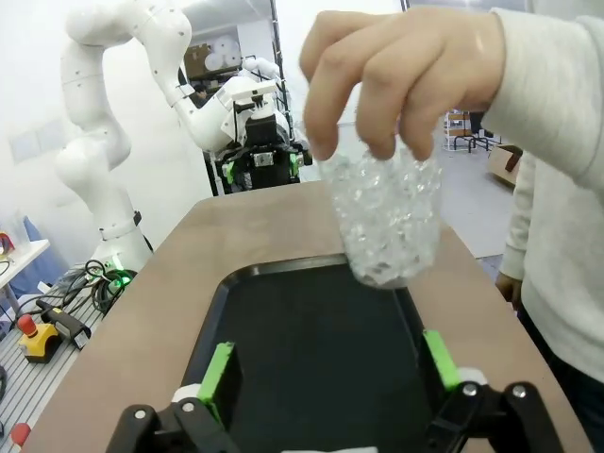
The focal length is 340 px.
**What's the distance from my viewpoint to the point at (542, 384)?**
It's roughly 0.232m from the lens.

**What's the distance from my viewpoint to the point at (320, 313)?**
It's roughly 0.403m from the lens.

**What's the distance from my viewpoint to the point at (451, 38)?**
It's roughly 0.138m from the lens.

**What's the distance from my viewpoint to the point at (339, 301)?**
It's roughly 0.418m from the lens.

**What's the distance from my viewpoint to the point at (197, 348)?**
It's roughly 0.380m from the lens.

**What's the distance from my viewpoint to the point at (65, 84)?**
It's roughly 0.596m from the lens.

